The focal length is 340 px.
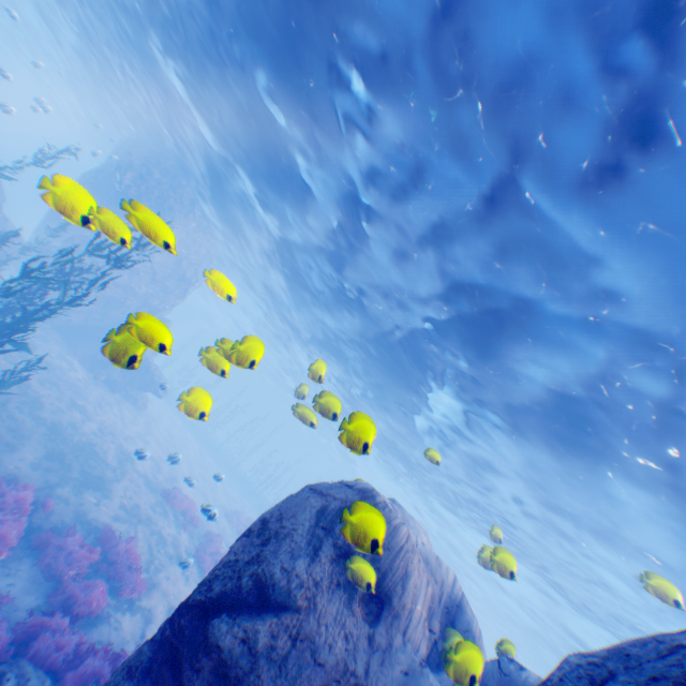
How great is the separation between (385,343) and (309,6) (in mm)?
12302

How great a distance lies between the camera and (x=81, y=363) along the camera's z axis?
72.4ft

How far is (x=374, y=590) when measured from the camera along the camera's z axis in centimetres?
503

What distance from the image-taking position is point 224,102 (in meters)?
13.9

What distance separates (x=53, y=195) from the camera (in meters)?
4.07

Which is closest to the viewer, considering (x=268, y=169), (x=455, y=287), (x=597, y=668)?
(x=597, y=668)

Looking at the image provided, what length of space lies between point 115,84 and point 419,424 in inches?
1158

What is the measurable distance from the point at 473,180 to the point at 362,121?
3579mm

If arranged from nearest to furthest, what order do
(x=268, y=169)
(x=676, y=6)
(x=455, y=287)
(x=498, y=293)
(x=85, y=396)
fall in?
1. (x=676, y=6)
2. (x=498, y=293)
3. (x=455, y=287)
4. (x=268, y=169)
5. (x=85, y=396)

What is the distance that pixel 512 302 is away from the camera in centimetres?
940

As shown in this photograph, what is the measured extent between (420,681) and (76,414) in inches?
687

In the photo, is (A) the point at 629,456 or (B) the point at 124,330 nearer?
(B) the point at 124,330

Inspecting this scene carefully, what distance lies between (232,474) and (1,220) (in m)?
32.1

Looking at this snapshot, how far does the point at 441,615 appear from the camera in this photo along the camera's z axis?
6.18 m

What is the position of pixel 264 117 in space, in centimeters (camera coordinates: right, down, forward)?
(-287, -823, 1252)

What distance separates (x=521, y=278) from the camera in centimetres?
869

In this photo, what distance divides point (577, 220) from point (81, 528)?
53.0 feet

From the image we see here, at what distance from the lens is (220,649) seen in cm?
394

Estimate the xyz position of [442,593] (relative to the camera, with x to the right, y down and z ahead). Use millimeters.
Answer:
(1833, 4626, 6340)

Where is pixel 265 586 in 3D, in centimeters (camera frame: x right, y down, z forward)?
(-101, 318, 447)

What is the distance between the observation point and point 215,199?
2220cm

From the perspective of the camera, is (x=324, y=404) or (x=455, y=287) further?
(x=455, y=287)

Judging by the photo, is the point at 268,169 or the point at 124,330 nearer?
the point at 124,330
